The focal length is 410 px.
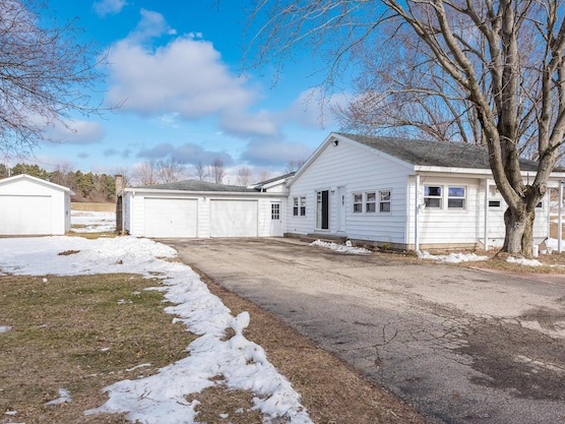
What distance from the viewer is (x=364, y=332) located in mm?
4771

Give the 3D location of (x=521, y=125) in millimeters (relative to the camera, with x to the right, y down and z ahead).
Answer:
(11385, -4105, 19307)

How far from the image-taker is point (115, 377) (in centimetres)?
334

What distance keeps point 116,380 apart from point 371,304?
13.0 ft

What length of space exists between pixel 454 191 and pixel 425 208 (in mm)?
1350

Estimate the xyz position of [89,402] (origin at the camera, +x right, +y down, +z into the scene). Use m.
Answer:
(-1.34, 1.33, 2.89)

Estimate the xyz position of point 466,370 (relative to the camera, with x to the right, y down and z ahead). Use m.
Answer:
(1.64, 1.41, 3.62)

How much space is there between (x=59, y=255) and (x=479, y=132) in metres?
23.7

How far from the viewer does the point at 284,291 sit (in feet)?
23.8

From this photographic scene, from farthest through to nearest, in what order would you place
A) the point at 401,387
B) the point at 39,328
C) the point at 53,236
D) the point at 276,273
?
the point at 53,236 → the point at 276,273 → the point at 39,328 → the point at 401,387

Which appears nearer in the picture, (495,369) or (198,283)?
(495,369)

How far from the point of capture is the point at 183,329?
4.68 m

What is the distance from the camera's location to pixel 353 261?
11392 mm

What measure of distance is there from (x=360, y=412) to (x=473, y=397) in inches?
37.6

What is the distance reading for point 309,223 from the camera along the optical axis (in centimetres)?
2020

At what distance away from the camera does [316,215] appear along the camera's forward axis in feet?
64.4

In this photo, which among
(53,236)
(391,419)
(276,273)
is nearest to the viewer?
(391,419)

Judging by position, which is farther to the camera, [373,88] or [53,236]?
[53,236]

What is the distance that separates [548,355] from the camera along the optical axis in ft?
13.1

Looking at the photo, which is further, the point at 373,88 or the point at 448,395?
the point at 373,88

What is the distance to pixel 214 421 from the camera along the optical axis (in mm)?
2636

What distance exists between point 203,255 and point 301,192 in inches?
372

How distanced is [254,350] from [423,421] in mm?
1659
